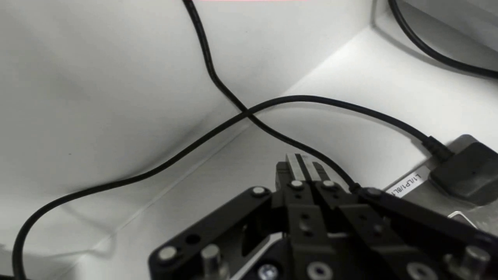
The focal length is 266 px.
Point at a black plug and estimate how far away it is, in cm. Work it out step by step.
Location: (467, 170)
Edge pixels: (456, 197), (488, 147)
Size in pixels = sqrt((488 - 456)^2 + (197 - 147)^2) = 59 px
True size ≈ 4.9 cm
Depth = focal length * true size / size in pixels = 266 * 4.9 / 59 = 22.1 cm
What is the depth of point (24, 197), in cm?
27.9
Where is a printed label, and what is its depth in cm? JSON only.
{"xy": [406, 185], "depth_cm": 25.7}
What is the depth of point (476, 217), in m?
0.23
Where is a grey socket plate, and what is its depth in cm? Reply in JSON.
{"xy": [428, 196], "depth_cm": 24.7}
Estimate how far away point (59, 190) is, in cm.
29.5
